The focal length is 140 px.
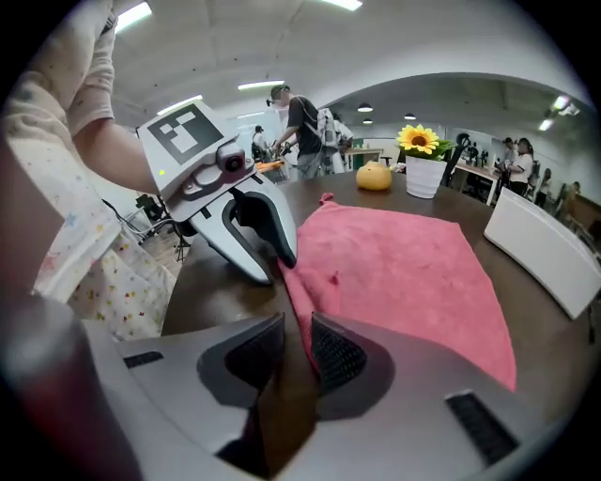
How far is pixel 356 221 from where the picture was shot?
23.5 cm

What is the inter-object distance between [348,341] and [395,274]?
10.5 cm

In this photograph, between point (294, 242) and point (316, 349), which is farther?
point (294, 242)

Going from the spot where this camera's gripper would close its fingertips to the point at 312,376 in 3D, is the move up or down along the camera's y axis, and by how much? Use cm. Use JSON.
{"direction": "down", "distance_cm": 3.8}

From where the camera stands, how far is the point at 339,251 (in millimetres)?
179

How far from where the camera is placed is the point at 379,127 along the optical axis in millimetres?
3270

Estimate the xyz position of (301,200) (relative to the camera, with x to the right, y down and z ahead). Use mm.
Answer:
(6, -111, 350)

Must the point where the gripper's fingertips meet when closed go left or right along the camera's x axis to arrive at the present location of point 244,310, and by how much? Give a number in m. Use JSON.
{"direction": "left", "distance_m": 0.047}

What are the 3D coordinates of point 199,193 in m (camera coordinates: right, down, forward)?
(-0.088, -0.045, 0.106)

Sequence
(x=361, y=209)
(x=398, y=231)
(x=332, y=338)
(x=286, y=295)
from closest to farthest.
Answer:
1. (x=332, y=338)
2. (x=286, y=295)
3. (x=398, y=231)
4. (x=361, y=209)

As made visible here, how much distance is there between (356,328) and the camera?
77 mm

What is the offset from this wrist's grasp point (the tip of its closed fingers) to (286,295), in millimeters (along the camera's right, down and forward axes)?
(-6, -2, 31)

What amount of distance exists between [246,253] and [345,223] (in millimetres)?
173

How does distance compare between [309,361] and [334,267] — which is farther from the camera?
[334,267]

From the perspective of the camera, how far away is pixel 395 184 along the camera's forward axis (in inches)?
15.38

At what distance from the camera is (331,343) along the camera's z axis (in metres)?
0.081

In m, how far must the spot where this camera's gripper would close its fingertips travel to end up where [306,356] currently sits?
0.037

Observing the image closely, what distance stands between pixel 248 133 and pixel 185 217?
208.57 inches

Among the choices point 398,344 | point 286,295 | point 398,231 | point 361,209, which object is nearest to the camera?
point 398,344

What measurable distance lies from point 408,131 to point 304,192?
1.050ft

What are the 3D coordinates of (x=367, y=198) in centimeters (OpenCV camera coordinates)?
(16.3, -11.0, 31.3)

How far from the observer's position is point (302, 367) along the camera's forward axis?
83 mm

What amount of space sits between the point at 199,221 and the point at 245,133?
17.367 ft

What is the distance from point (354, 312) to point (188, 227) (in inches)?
7.00

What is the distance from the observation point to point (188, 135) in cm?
8.2

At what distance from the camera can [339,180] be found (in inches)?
18.64

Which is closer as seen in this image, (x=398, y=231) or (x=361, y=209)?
(x=398, y=231)
